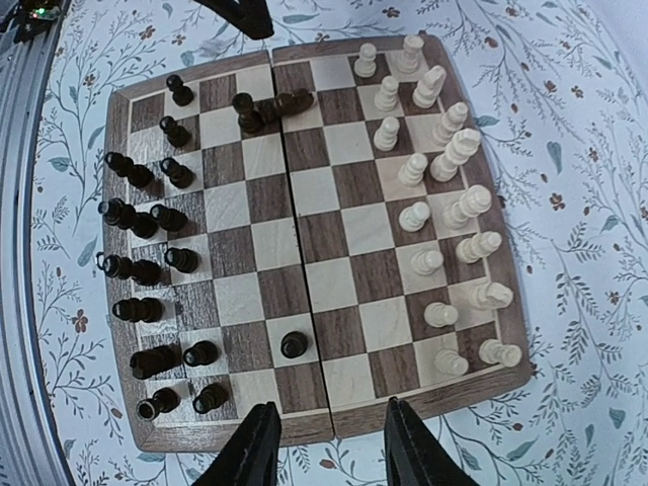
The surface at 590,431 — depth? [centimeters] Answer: 21.3
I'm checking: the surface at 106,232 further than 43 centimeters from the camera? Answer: No
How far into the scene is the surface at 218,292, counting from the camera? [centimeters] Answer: 21.0
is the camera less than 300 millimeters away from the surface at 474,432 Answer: Yes
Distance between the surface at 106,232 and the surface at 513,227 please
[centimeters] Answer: 31.0
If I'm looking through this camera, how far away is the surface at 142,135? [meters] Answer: 0.231
